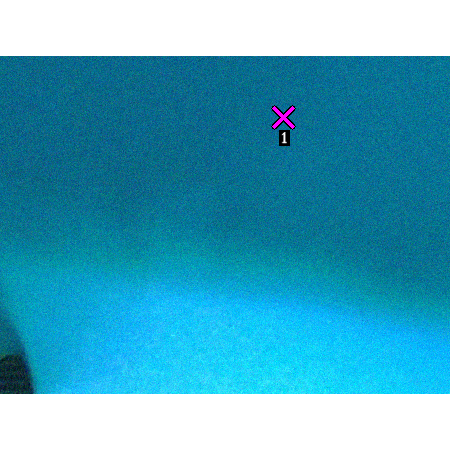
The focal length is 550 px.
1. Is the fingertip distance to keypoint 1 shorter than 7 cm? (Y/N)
Y
